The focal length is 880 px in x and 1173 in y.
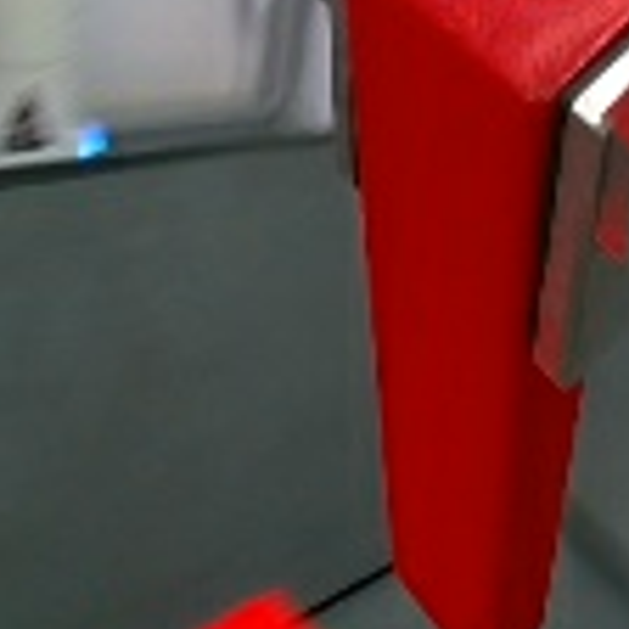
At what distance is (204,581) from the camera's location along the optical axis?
47.5cm

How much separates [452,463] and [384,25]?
0.074 metres

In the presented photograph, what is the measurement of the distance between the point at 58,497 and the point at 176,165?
0.153 meters

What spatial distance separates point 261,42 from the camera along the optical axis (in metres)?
1.125

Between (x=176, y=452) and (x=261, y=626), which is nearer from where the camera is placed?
(x=261, y=626)

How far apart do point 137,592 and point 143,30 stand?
0.706 metres

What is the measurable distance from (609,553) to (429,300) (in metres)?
0.492

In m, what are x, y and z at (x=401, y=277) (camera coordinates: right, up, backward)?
(0.017, 0.005, -0.169)

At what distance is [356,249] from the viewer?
0.569 metres

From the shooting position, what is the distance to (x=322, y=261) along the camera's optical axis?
1.816 feet

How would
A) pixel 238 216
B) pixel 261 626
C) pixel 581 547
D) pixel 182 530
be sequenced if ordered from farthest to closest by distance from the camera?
pixel 581 547
pixel 238 216
pixel 182 530
pixel 261 626

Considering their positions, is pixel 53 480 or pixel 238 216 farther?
pixel 238 216

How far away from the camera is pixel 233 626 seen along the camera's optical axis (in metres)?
0.434

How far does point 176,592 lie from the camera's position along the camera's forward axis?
465 millimetres

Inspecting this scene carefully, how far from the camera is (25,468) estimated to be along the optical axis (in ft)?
1.418

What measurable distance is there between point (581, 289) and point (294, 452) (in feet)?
1.312

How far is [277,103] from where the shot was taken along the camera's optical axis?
1133mm

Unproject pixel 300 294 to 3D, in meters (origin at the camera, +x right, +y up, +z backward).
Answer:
(-0.007, 0.008, -0.539)

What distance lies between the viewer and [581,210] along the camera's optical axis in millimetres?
119

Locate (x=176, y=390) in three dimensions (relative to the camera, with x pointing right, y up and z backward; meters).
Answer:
(-0.073, -0.031, -0.483)

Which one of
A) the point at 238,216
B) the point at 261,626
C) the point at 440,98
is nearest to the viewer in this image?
the point at 440,98

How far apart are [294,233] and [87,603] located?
20.4cm

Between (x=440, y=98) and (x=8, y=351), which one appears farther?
(x=8, y=351)
